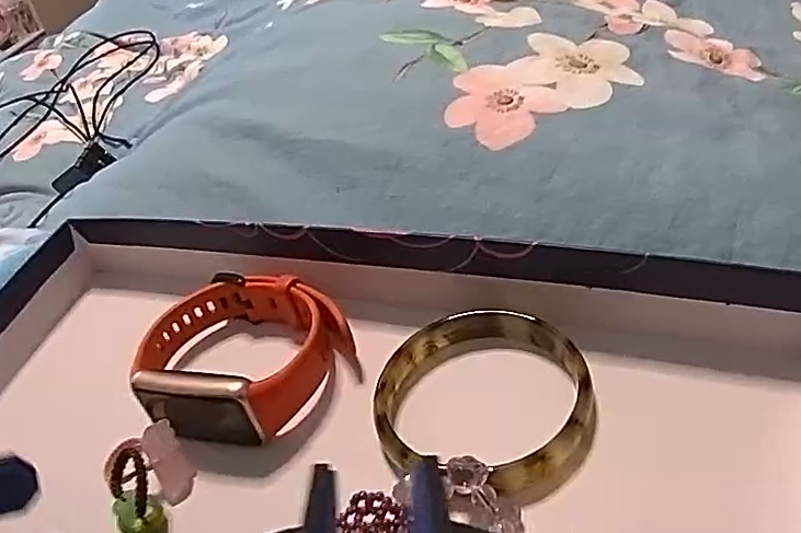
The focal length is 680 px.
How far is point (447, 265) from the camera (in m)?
0.21
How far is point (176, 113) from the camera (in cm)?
54.5
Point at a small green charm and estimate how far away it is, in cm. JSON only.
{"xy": [144, 526], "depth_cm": 18.2}
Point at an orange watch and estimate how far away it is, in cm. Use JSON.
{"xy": [204, 403], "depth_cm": 19.0}
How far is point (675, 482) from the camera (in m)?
0.16
